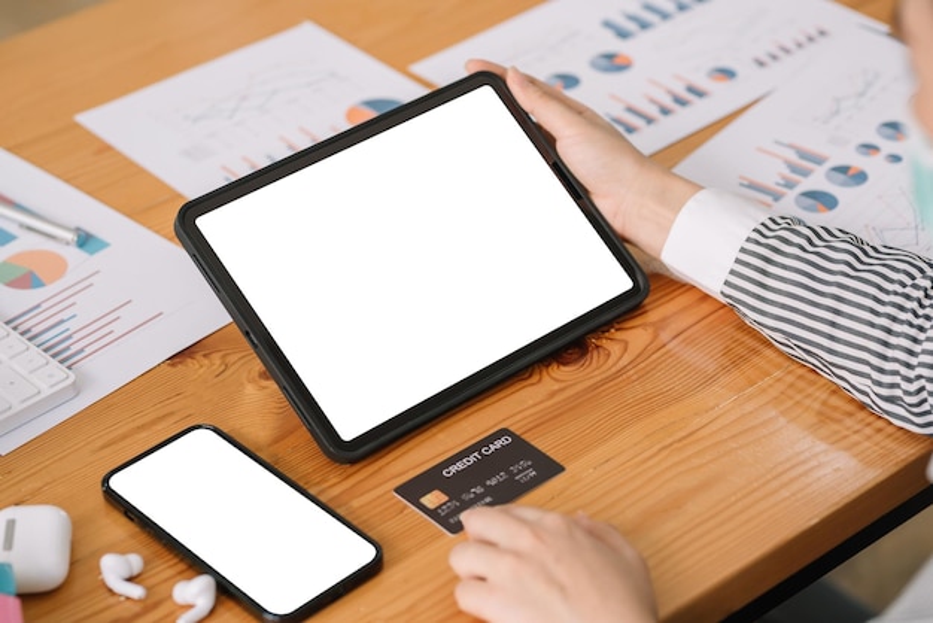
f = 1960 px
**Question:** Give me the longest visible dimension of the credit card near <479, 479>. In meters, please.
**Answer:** 0.09 m

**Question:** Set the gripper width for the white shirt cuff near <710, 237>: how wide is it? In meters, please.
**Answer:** 0.07 m

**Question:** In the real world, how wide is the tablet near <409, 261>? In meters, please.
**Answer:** 0.25 m

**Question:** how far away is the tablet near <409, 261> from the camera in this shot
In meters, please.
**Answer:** 1.27 m

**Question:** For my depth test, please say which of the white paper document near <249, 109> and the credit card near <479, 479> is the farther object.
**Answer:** the white paper document

